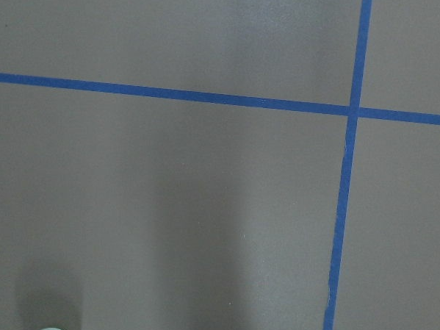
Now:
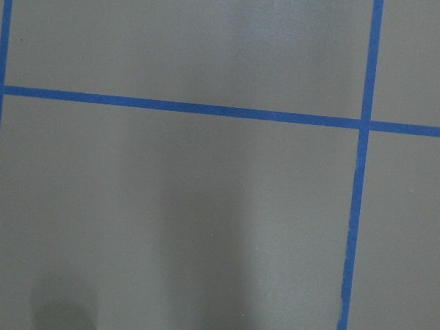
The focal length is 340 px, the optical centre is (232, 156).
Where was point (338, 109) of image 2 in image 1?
[327, 96]
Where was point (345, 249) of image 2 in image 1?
[333, 236]
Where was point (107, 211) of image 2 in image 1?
[95, 199]
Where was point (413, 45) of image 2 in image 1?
[402, 32]
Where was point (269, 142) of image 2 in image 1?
[258, 129]
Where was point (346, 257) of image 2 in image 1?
[334, 244]
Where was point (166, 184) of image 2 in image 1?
[154, 171]
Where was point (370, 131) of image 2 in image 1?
[359, 118]
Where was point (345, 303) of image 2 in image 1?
[333, 290]
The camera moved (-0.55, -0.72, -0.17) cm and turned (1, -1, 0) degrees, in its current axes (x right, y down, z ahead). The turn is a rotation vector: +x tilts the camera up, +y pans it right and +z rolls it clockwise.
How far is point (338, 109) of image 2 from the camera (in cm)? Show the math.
Same point in image 1: (327, 96)
Lens distortion: small
Without the rotation = (327, 96) rotated by (-1, 1, 0) degrees = (333, 102)
Parallax in y = 102 - 109 = -7 px, too small to triangulate
Estimated depth: about 35.4 cm
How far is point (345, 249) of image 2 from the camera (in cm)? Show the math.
Same point in image 1: (333, 236)
Lens distortion: small
Without the rotation = (333, 236) rotated by (-1, 1, 0) degrees = (340, 243)
Parallax in y = 243 - 249 = -6 px, too small to triangulate
Estimated depth: about 35.6 cm
